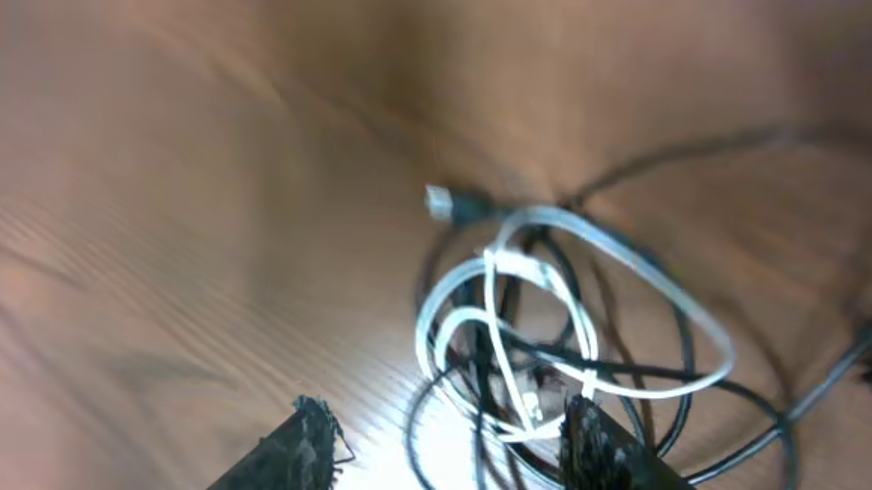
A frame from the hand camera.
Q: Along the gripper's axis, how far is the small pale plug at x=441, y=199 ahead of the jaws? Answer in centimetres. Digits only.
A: 20.4
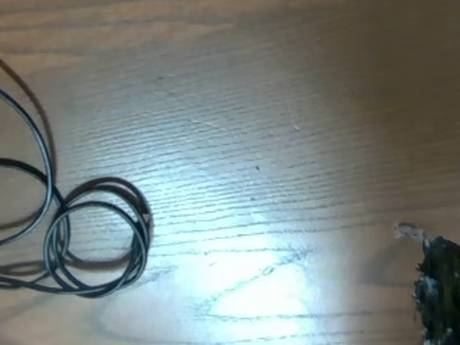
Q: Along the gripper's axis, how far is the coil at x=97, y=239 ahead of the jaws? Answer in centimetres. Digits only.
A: 22.9
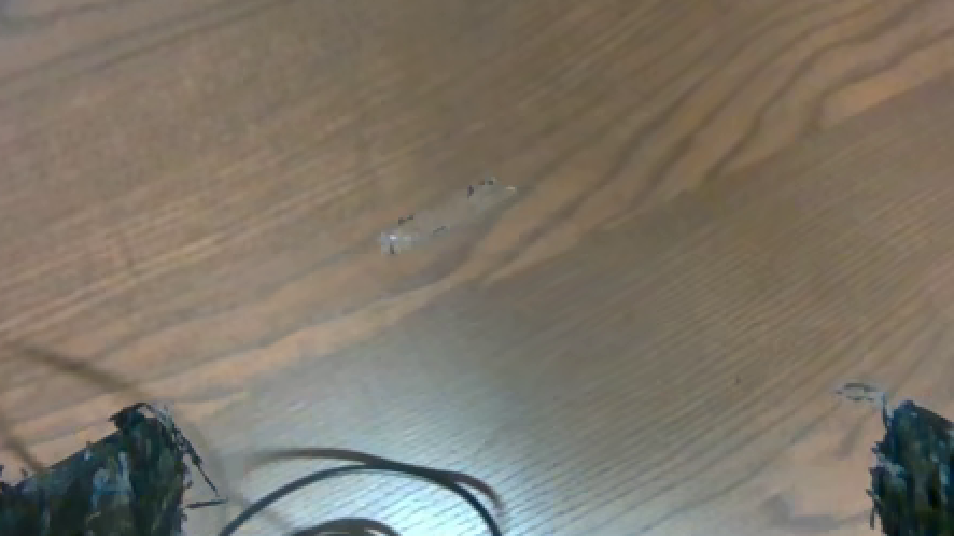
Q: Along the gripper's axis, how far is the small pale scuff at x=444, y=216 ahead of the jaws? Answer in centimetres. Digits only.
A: 29.0
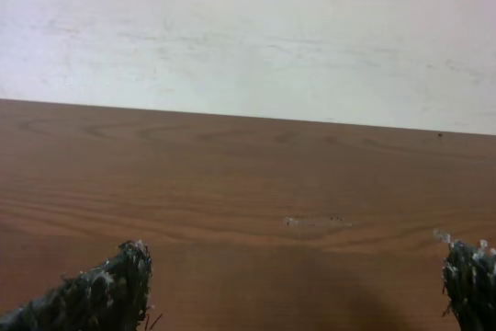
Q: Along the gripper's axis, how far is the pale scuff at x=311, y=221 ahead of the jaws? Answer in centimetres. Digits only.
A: 22.9
